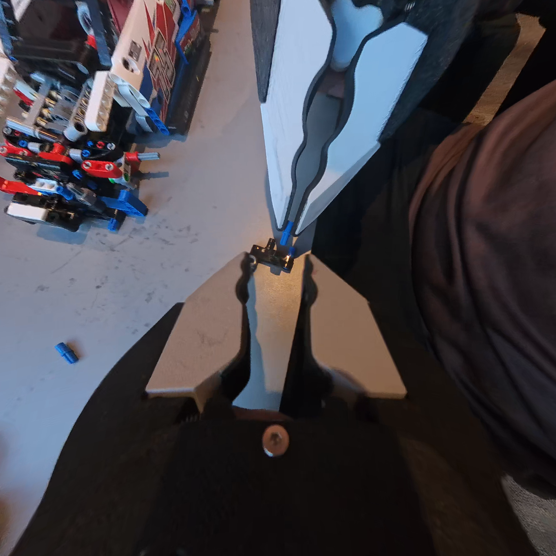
Measure the point at x=369, y=286 to the small blue plastic pin at x=285, y=232, straight line. Give it in centimeters. Reply in plain English. It's about 14.2 cm.
Measure the point at x=555, y=197 to the point at x=429, y=142, straight line. Give it in centimeters. Reply in plain English. It's about 18.4 cm.
Measure the point at x=25, y=42 to the point at x=51, y=9, straight line. Give it in centimeters. Reply in plain English. It's about 5.8 cm.
Measure the point at x=151, y=33 to the point at x=359, y=339, straight line. Give it in centimeters. Reply in plain English. It's about 23.8 cm.
